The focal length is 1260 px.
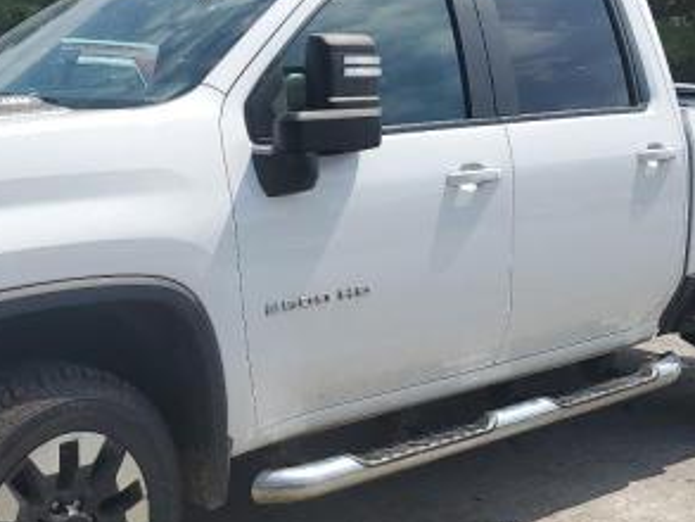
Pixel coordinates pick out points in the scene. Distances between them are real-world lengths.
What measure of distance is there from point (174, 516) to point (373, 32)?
64.4 inches

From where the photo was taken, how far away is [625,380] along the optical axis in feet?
16.2

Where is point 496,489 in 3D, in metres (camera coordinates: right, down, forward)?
(0.58, 0.89, 4.98)

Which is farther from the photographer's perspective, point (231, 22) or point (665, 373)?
point (665, 373)

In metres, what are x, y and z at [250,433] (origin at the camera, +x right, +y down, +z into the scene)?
(-0.27, 0.48, 3.53)

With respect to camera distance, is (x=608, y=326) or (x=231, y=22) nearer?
(x=231, y=22)

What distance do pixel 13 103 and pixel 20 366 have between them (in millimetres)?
813

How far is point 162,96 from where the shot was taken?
3.49 meters

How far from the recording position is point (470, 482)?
16.6 ft

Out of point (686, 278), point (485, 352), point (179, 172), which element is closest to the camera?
point (179, 172)

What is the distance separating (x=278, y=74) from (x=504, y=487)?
214 cm

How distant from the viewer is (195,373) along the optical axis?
3.39 metres

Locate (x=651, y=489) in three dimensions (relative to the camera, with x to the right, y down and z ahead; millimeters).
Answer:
(1186, 903, 5087)

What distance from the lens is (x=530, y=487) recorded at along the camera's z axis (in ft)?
16.5

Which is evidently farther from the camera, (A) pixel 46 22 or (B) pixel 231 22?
(A) pixel 46 22

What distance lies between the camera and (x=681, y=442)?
5.76m

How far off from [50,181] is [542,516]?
8.17 feet

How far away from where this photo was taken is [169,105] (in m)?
3.39

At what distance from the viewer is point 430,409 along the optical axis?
4.99 m

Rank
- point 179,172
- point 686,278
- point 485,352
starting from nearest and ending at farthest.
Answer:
point 179,172 < point 485,352 < point 686,278

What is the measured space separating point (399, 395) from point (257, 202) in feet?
3.00

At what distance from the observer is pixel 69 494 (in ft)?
10.2

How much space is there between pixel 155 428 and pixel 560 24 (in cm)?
236
